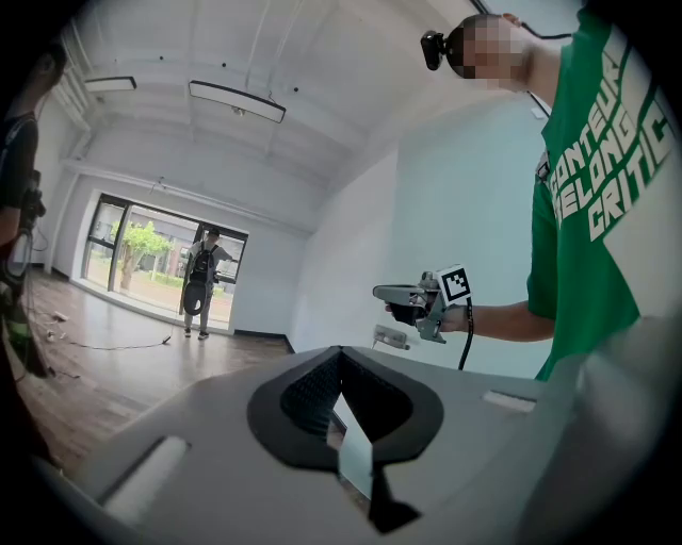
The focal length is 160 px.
[request] In this picture, how far from the camera is point (x=313, y=296)?
[reply] 2.08 m
[request] Looking at this photo, is point (x=411, y=186) or point (x=442, y=323) farther from where the picture was taken?
[reply] Point (x=411, y=186)
[request] Please give distance of point (x=288, y=242) from point (x=411, y=186).
[reply] 2.22 m
[request] Roughly how far is point (x=442, y=323) from point (x=221, y=208) in the actual scene?
[reply] 3.15 m
